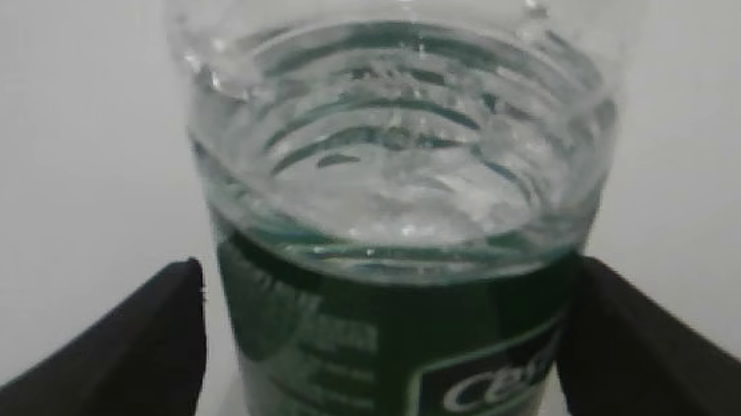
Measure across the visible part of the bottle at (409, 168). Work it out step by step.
Real size ≈ 13.6 cm
Endpoints: (197, 168), (608, 168)
Size in the image = 608 - 197 = 411 px
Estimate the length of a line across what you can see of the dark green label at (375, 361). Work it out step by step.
Real size ≈ 4.8 cm
Endpoints: (238, 347), (544, 380)
Size in the image = √((544 - 238)² + (380 - 347)²) = 308 px
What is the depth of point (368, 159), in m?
0.224
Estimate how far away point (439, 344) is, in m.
0.083
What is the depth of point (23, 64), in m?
0.268
